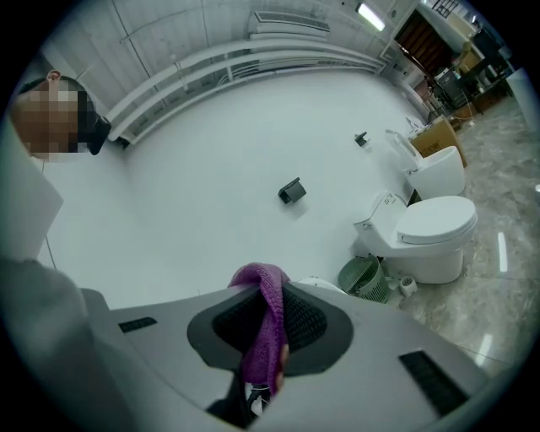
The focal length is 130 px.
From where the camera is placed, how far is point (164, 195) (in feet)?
2.892

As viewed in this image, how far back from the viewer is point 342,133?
1159 mm

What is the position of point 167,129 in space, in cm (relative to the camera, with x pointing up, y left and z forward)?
(92.7, 110.4, 96.6)

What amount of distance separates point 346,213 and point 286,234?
1.887 ft

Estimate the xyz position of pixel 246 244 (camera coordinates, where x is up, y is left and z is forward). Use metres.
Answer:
(-0.200, 0.180, 0.903)

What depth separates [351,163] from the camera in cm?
110.9

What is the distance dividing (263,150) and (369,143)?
1315 mm

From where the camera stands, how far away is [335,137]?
3.731 feet

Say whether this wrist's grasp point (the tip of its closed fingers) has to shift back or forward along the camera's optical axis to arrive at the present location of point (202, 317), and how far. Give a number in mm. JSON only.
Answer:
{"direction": "back", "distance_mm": 57}

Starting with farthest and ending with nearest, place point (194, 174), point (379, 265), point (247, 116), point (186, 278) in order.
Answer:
point (247, 116) > point (194, 174) > point (186, 278) > point (379, 265)

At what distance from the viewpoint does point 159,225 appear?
0.844 m

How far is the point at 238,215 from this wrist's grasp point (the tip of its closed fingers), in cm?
85.5

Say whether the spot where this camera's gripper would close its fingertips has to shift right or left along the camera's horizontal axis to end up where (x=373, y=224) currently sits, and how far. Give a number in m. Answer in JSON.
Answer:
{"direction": "right", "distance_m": 0.640}

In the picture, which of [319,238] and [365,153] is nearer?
[319,238]

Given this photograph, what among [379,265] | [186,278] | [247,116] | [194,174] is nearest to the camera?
[379,265]

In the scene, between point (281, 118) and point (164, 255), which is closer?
point (164, 255)

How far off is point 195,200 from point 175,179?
294mm

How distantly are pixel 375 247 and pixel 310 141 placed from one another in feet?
3.488

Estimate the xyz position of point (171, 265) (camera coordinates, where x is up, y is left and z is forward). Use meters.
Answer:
(-0.382, 0.784, 0.814)

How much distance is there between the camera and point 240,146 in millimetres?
1006

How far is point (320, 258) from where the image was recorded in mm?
943

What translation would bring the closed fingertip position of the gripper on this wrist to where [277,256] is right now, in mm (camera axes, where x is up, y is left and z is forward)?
(-237, -48, 806)

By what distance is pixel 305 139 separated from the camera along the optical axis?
1.085 metres

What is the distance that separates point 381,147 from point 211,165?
2.014m

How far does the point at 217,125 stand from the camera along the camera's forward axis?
3.345 feet

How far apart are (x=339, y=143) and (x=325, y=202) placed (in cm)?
71.8
